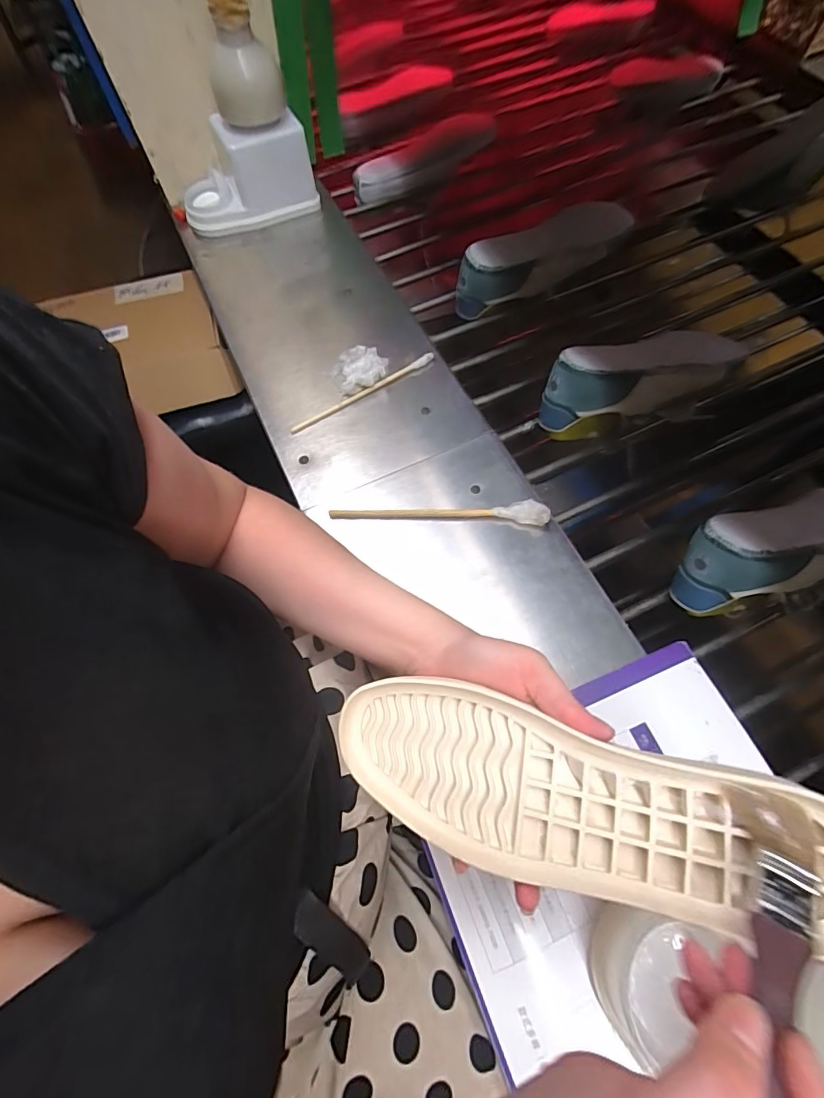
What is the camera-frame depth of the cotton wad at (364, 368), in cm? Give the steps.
Edge pixels: (336, 382), (388, 358)
Physical size parallel to the image plane ≈ 6.8 cm
Size in pixels = √((388 - 336)² + (382 - 358)²) = 57 px
Focal length ≈ 460 px
Distance = focal length · physical size / size in pixels = 460 · 6.8 / 57 = 54.9 cm
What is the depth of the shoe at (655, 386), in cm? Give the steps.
Edge pixels: (541, 396), (744, 364)
Physical size parallel to the image plane ≈ 24.7 cm
Size in pixels = √((744 - 541)² + (396 - 364)²) = 206 px
Distance = focal length · physical size / size in pixels = 460 · 24.7 / 206 = 55.2 cm
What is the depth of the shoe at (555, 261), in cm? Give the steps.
Edge pixels: (455, 289), (633, 217)
Physical size parallel to the image plane ≈ 27.4 cm
Size in pixels = √((633 - 455)² + (289 - 217)²) = 192 px
Distance = focal length · physical size / size in pixels = 460 · 27.4 / 192 = 65.6 cm
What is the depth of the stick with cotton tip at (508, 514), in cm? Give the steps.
Edge pixels: (329, 514), (551, 514)
Physical size parallel to the image plane ≈ 23.2 cm
Size in pixels = 551 - 329 = 222 px
Distance = focal length · physical size / size in pixels = 460 · 23.2 / 222 = 48.1 cm
